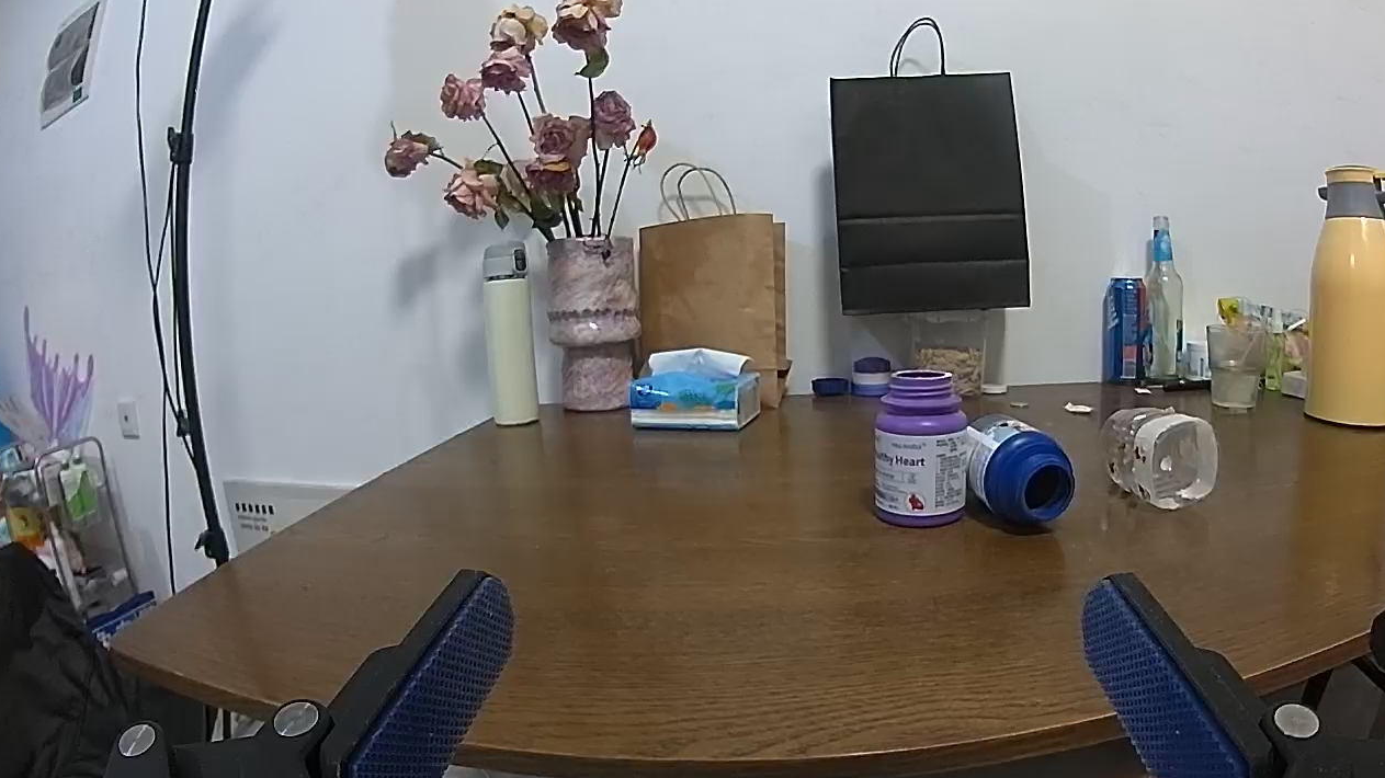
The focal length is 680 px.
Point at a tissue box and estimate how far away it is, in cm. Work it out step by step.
Pixel: (687, 387)
Endpoints: (630, 388), (758, 391)
Apparent size = sqrt((758 - 630)**2 + (391 - 388)**2) = 128 px
Actual size ~ 15.2 cm
Distance from the camera = focal length * actual size / apparent size = 680 * 15.2 / 128 = 80.8 cm
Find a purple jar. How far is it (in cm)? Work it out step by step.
Pixel: (918, 431)
Endpoints: (920, 526), (923, 371)
Apparent size = sqrt((923 - 920)**2 + (526 - 371)**2) = 155 px
Actual size ~ 10.5 cm
Distance from the camera = focal length * actual size / apparent size = 680 * 10.5 / 155 = 46.1 cm
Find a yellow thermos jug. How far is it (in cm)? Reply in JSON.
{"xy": [1362, 283], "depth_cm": 57.7}
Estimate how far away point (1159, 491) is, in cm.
43.5
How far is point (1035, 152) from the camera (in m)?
0.977
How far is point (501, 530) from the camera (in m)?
0.458
